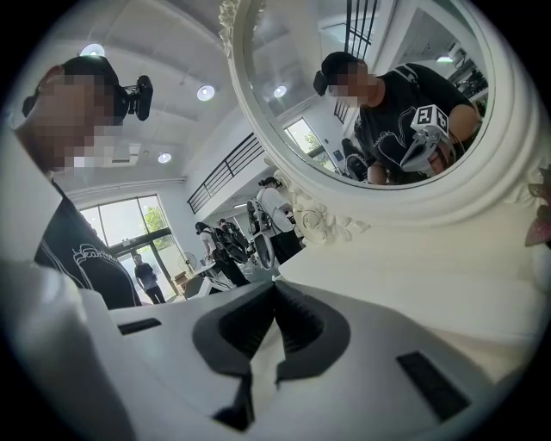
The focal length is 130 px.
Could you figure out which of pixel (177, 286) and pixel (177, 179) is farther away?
pixel (177, 179)
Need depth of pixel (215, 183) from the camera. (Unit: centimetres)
474 cm
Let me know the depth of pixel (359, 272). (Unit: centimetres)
20 cm
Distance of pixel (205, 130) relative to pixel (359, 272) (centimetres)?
601 cm
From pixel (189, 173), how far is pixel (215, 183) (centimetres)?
167 cm
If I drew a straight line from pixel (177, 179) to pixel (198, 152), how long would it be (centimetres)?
165 cm
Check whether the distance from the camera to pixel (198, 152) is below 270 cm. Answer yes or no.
no
